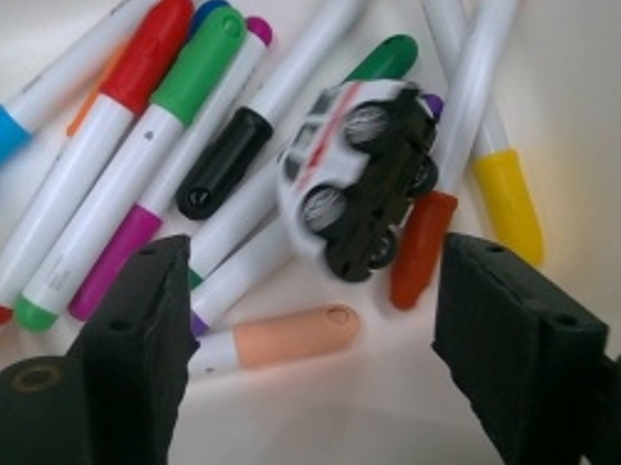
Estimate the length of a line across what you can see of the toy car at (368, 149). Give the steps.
Real size: about 6.2 cm
Edge pixels: (310, 256), (405, 83)
Apparent size = sqrt((405 - 310)^2 + (256 - 83)^2) = 197 px
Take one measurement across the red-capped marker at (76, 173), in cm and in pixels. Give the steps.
Real size: about 1.6 cm
Edge pixels: (57, 161), (92, 183)
Apparent size = sqrt((92 - 57)^2 + (183 - 161)^2) = 41 px
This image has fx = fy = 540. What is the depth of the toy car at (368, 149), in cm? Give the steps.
Depth = focal length * real size / apparent size = 540 * 6.2 / 197 = 17.0 cm
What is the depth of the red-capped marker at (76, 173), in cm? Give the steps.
Depth = focal length * real size / apparent size = 540 * 1.6 / 41 = 21.1 cm
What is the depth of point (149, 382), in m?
0.074
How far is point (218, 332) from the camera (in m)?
0.212
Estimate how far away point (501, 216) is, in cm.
21.1
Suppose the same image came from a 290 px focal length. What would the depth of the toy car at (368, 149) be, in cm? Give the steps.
Depth = focal length * real size / apparent size = 290 * 6.2 / 197 = 9.1 cm
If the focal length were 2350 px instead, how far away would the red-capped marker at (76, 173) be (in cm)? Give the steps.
Depth = focal length * real size / apparent size = 2350 * 1.6 / 41 = 91.7 cm
